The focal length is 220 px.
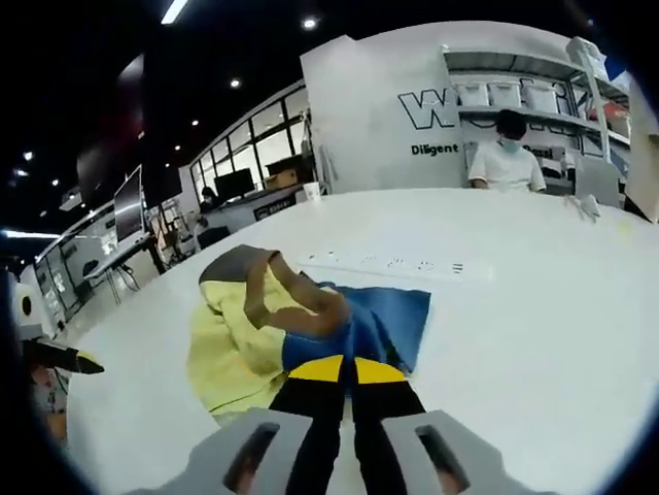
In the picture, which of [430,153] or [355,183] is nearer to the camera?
[430,153]

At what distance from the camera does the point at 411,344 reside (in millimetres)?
154

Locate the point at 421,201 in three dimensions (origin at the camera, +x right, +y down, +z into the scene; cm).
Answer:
(23.5, -17.0, 60.4)

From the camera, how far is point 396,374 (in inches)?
3.41

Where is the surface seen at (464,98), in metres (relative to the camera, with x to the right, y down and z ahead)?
(1.017, -1.333, 1.231)

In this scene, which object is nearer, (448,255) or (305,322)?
(305,322)

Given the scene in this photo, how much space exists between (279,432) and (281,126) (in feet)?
14.40

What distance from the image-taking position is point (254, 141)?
385.2 cm

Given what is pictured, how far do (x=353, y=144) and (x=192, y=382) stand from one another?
2707mm

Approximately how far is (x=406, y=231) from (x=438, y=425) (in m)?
0.38

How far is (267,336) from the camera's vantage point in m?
0.14

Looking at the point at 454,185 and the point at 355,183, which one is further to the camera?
the point at 355,183

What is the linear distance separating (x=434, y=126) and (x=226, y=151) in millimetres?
4663

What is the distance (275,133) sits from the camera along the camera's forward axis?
3.57 metres

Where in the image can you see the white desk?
(534, 309)

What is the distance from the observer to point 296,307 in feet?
0.54

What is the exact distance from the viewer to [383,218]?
50.8cm

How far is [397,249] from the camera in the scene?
341 millimetres
